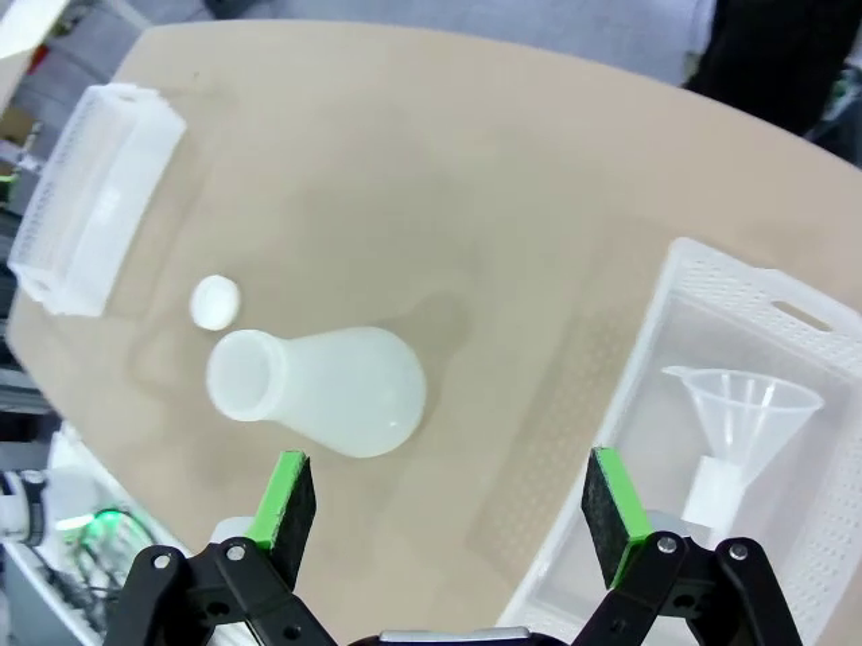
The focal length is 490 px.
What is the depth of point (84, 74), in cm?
217.2
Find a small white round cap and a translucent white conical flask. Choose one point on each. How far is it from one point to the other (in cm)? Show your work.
Small white round cap: at (216, 300), depth ~ 44.8 cm
Translucent white conical flask: at (330, 389), depth ~ 27.3 cm
Difference in the image plane ~ 16.9 cm
Depth difference = 44.8 - 27.3 = 17.5 cm
Distance = sqrt(difference in the image plane**2 + depth difference**2) = sqrt(16.9**2 + 17.5**2) = 24.3 cm
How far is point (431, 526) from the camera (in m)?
0.363
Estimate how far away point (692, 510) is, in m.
0.308
